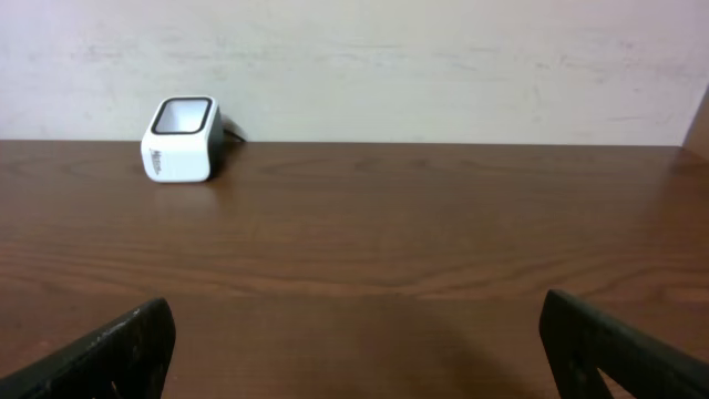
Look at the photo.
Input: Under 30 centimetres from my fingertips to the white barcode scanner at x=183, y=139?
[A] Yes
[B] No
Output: [B]
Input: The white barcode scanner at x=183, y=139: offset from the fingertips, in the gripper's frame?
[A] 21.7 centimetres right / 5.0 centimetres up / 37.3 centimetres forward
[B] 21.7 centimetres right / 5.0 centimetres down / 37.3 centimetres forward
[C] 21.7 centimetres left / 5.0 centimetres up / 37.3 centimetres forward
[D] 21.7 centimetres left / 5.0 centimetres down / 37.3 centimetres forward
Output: [D]
